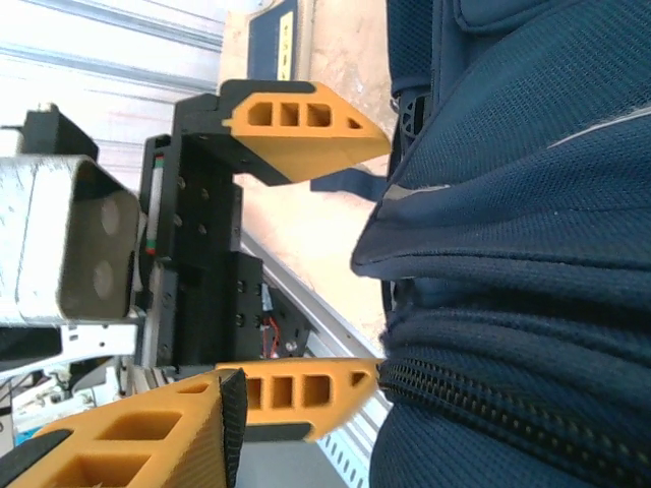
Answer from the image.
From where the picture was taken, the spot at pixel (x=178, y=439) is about 61 millimeters away.
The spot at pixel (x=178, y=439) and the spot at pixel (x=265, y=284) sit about 446 millimeters from each other.
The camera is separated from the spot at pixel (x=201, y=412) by 69 millimeters.
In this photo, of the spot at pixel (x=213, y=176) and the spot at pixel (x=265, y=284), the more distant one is the spot at pixel (x=265, y=284).
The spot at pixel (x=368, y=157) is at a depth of 158 millimeters.
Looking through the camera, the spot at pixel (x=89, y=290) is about 100 millimeters away.
